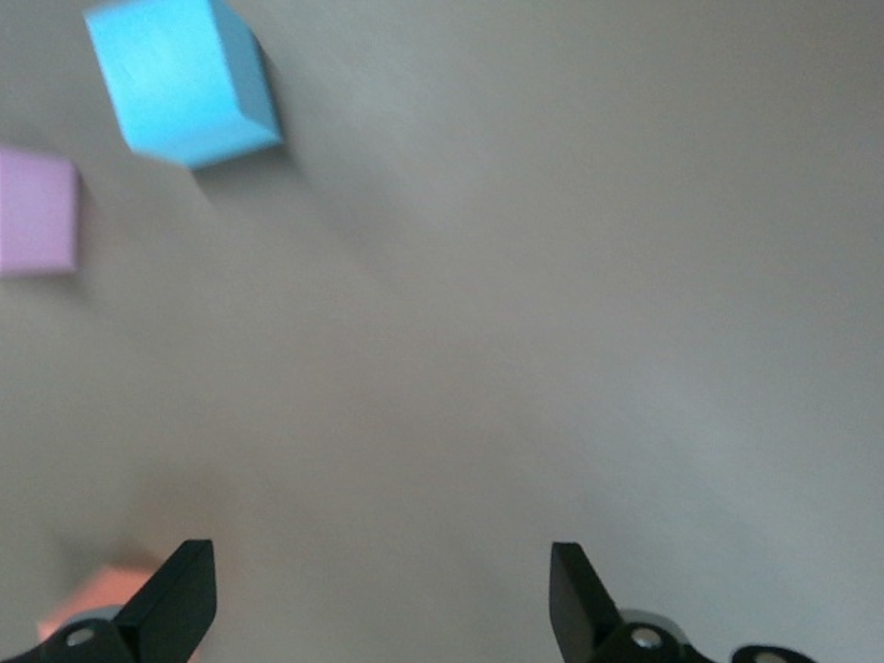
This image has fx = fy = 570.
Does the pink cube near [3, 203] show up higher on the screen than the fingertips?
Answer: Yes
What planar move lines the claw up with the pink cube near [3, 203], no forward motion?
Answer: Left by 0.202 m, up by 0.131 m
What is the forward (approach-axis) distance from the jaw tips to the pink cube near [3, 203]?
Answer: 0.137 m
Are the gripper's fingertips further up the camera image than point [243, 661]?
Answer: Yes
